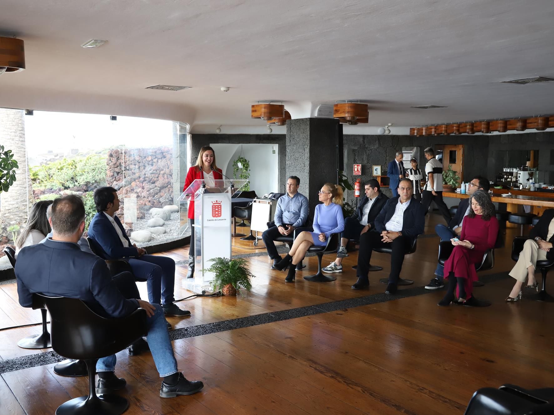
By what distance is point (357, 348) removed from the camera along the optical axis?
4162 millimetres

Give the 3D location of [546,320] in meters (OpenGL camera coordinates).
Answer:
(2.66, -1.11, -4.98)

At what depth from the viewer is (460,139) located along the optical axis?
15132 millimetres

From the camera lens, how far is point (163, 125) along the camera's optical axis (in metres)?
8.88

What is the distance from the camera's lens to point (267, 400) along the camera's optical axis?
325 centimetres

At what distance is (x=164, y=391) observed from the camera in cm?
327

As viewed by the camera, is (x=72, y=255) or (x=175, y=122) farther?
(x=175, y=122)

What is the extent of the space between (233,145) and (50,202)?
404 inches

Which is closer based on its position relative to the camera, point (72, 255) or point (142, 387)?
point (72, 255)

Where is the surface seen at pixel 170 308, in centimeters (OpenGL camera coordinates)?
(-106, -101, -497)

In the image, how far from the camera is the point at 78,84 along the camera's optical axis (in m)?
6.13

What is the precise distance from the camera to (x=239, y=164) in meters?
14.2

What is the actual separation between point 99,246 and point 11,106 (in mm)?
3177

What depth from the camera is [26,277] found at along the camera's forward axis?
9.24 ft

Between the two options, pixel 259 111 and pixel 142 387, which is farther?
pixel 259 111

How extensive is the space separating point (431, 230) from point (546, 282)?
4.80 meters

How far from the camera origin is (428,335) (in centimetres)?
449

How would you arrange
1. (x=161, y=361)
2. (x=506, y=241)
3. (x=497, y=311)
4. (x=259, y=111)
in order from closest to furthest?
(x=161, y=361) < (x=497, y=311) < (x=259, y=111) < (x=506, y=241)

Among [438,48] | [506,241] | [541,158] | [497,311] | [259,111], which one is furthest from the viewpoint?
[541,158]

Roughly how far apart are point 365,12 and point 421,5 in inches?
13.1

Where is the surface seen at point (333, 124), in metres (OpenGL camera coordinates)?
(0.95, 1.39, -8.39)

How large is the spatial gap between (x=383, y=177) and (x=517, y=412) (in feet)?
42.4

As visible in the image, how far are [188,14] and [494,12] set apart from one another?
6.26 feet
